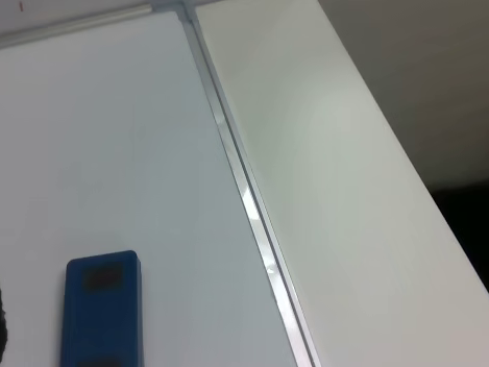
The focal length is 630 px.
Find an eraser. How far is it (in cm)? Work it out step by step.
Location: (103, 326)
Edge pixels: (63, 322), (141, 322)
Apparent size = 141 − 63 = 78 px
Physical size ≈ 5.6 cm
Depth = focal length × physical size / apparent size = 630 × 5.6 / 78 = 45.2 cm
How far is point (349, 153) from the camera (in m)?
0.59
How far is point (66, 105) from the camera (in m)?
0.63
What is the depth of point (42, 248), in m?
0.52
